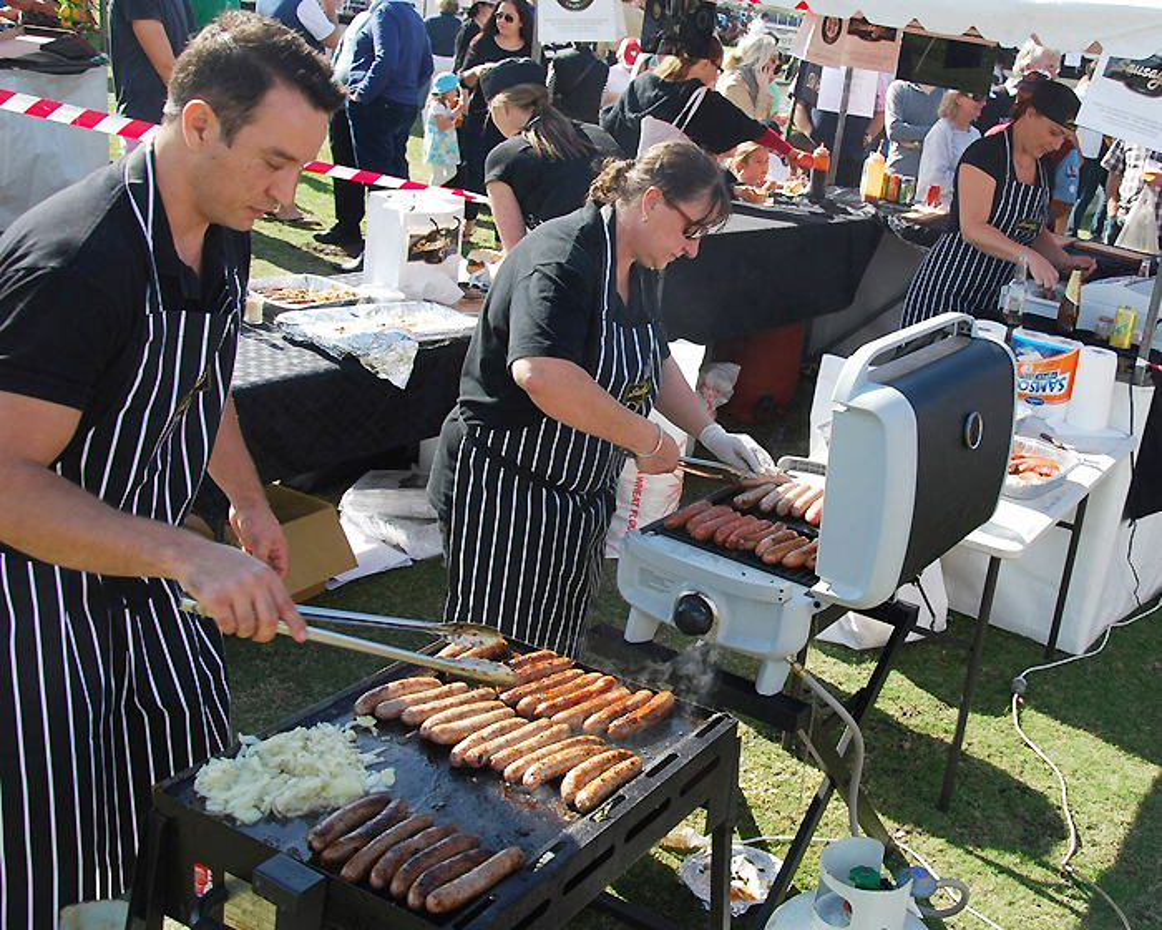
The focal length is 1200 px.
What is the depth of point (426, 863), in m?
1.932
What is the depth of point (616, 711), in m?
2.448
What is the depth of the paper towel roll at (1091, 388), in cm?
466.0
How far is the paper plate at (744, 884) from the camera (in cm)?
338.1
